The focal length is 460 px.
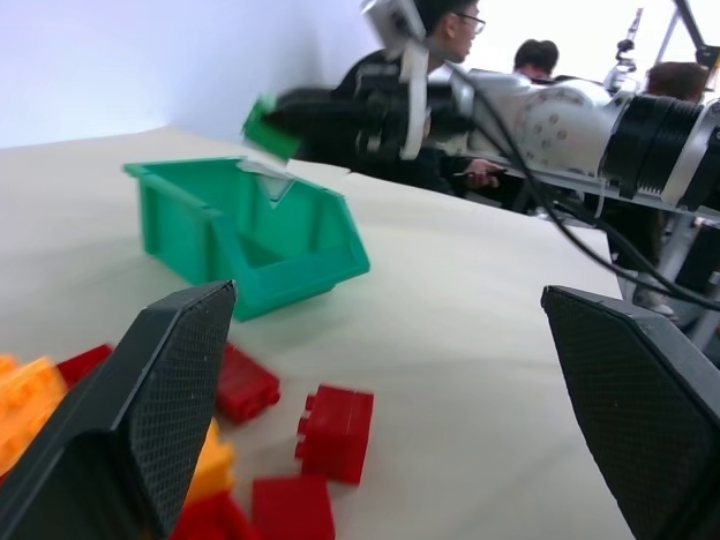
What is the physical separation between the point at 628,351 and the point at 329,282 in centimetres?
27.5

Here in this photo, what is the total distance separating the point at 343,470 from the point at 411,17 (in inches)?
10.68

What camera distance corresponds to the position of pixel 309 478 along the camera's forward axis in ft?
0.631

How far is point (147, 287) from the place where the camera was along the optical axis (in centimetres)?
33.0

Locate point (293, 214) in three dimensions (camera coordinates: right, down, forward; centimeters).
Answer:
(-5.9, -5.0, 40.6)

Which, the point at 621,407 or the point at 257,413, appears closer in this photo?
the point at 621,407

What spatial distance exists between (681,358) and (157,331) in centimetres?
7.8

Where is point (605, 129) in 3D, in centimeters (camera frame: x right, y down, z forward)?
(15.8, -9.0, 29.0)

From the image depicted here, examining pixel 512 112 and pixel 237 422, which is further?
pixel 512 112

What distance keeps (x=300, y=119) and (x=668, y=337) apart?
0.899 feet

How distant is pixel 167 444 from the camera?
0.216ft

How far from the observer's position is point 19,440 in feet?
0.541

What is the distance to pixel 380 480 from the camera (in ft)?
0.692

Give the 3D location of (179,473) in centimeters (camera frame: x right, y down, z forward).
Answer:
(-2.8, 3.2, 7.0)

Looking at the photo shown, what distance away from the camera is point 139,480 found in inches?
2.32

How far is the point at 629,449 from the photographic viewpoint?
0.070 meters

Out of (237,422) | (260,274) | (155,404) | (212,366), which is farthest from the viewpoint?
(260,274)

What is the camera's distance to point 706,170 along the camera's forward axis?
267 mm

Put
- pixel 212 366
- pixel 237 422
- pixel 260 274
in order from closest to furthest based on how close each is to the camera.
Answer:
pixel 212 366
pixel 237 422
pixel 260 274

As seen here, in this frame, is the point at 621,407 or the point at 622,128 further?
the point at 622,128

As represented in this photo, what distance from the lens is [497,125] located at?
1.053ft

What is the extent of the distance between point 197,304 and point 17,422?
0.143 metres

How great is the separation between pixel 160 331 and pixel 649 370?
0.074m
